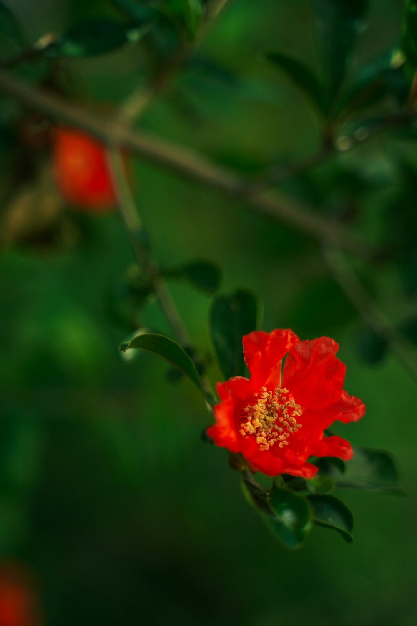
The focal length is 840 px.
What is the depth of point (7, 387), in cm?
46.0
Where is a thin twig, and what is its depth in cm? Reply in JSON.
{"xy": [146, 256], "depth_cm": 32.1}
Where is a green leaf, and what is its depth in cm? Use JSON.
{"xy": [233, 328], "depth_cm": 28.4}
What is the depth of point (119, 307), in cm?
32.6
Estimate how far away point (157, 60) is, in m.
0.377
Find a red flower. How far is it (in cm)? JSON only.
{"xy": [284, 404], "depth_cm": 26.3}
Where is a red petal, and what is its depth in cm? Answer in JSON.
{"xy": [314, 373], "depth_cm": 26.0}
